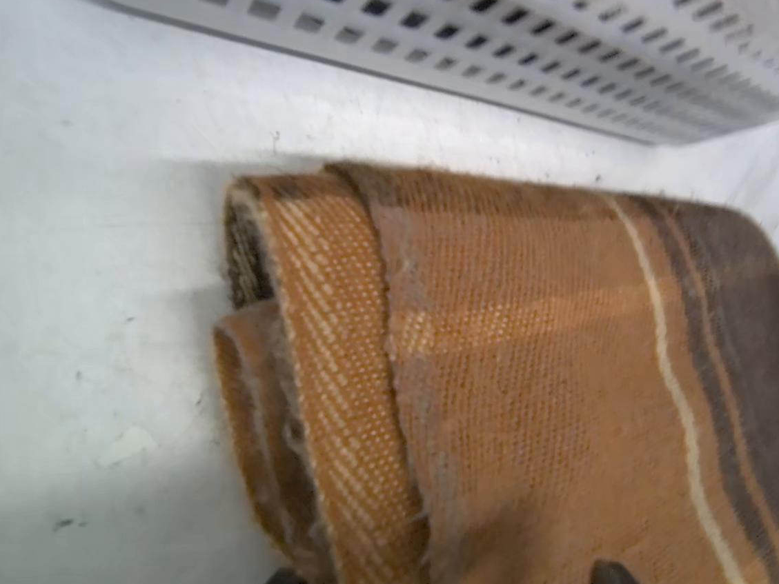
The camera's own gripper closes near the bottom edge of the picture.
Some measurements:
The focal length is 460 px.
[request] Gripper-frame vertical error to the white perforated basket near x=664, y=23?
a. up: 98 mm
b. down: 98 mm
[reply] a.
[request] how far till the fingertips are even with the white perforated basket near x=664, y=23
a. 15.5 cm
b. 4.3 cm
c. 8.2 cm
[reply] c.
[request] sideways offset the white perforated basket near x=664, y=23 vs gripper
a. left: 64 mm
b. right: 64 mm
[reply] b.
